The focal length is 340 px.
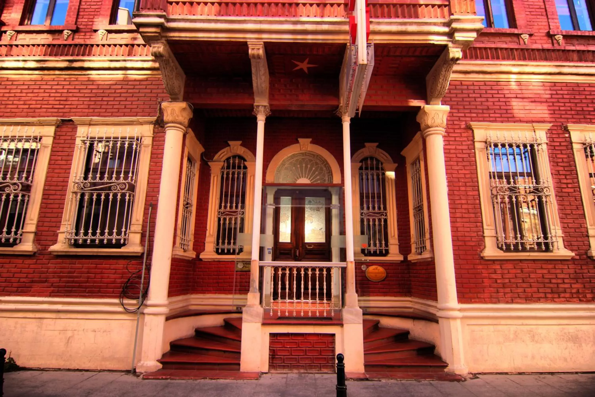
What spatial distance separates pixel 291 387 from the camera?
469cm

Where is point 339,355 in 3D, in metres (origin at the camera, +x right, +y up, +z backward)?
(0.46, -1.71, -3.67)

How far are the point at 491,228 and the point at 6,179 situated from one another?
29.9ft

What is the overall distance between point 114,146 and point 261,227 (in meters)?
3.34

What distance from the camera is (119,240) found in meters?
6.28

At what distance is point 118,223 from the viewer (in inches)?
248

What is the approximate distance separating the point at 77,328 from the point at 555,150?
9.37 metres

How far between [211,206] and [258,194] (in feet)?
6.53

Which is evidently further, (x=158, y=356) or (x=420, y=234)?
(x=420, y=234)

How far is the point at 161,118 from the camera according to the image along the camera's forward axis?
6.52 m

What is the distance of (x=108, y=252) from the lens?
5.97 m

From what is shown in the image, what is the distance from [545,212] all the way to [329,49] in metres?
4.97

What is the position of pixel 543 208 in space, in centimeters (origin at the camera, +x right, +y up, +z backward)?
(463, -19, -632)

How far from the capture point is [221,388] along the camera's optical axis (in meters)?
4.72

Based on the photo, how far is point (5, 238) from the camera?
6.25m

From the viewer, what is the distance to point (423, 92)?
6496 millimetres

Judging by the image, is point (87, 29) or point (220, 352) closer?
point (220, 352)

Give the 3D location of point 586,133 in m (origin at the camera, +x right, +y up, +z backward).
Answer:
(5.68, 1.28, -6.59)

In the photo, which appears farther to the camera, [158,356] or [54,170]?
[54,170]

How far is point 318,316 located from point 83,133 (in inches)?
225

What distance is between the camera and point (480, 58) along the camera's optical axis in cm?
688
